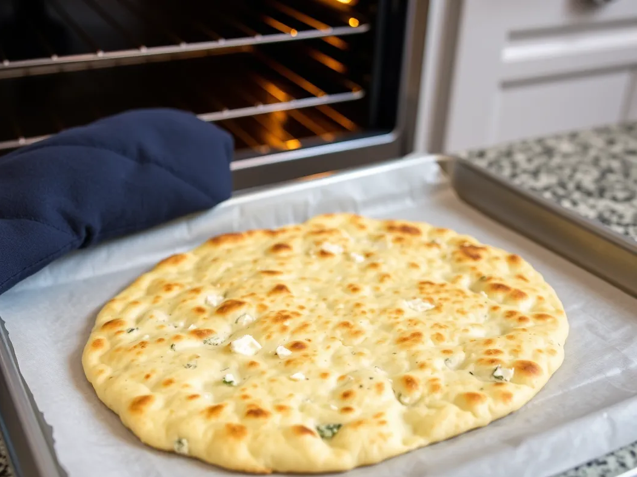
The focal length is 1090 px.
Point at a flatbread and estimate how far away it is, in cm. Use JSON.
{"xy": [323, 345], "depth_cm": 63.4}
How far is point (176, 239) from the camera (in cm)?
73.5
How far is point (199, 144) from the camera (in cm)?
73.3
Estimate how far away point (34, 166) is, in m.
0.68
